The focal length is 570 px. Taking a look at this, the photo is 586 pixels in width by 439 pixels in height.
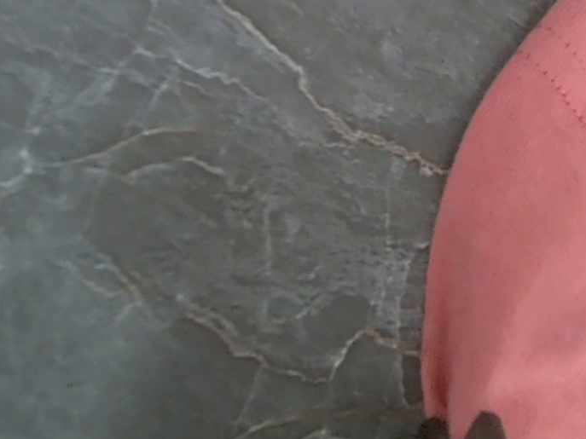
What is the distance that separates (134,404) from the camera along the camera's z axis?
0.096 m

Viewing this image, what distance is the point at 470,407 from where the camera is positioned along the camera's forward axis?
0.323 ft

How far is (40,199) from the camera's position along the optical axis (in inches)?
3.68

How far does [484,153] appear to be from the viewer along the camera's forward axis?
0.322ft

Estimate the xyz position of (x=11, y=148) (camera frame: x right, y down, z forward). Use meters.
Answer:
(-0.036, -0.010, 0.093)

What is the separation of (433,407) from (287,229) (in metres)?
0.038

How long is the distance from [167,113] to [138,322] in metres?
0.029

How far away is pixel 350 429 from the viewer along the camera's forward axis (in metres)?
0.099

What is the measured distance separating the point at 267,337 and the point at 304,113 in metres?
0.034

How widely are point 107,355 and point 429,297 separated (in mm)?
48

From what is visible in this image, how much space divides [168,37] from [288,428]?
60 millimetres

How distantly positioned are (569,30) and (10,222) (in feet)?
0.309

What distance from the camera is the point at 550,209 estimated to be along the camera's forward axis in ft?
0.323

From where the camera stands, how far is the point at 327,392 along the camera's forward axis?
9.9 cm

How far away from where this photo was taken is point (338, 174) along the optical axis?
9.7 centimetres

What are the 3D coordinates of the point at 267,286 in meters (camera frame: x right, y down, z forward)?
(-0.003, 0.009, 0.097)

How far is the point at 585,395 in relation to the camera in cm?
10.0

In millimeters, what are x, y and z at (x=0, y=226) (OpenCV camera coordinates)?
(-37, 0, 93)
